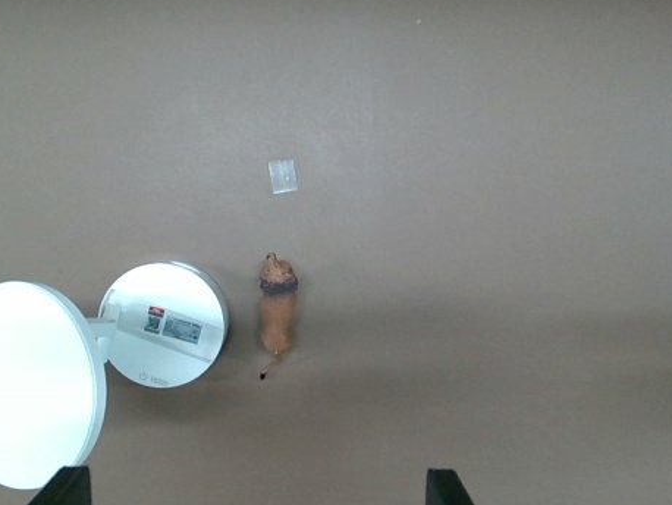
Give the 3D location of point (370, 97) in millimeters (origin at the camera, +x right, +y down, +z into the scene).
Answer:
(32, -147, 546)

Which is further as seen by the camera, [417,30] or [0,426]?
[417,30]

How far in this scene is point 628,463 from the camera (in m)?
0.591

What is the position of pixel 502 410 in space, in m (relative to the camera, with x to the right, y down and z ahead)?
(0.166, 0.158, 0.577)

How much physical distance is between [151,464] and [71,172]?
0.299m

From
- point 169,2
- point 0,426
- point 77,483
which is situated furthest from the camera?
point 169,2

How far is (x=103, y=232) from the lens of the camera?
0.534m

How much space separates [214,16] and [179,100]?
84mm

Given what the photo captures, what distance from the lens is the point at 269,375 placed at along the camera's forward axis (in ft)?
1.826

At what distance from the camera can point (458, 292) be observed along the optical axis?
1.856ft

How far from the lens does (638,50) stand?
0.563 m

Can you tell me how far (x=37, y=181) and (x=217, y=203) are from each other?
0.572ft

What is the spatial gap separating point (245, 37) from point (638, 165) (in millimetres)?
397

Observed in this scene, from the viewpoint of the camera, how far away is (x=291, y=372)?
1.830 feet

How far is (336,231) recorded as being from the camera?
55.2 cm

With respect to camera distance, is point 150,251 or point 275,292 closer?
point 275,292

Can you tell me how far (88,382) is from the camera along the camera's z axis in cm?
28.8

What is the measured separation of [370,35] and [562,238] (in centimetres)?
26.9

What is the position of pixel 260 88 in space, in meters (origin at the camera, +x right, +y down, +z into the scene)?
(-0.072, -0.154, 0.537)

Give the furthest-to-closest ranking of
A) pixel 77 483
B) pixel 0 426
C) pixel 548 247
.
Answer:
pixel 548 247 > pixel 0 426 > pixel 77 483

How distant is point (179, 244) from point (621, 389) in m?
0.463

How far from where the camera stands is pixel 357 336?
56.1 centimetres
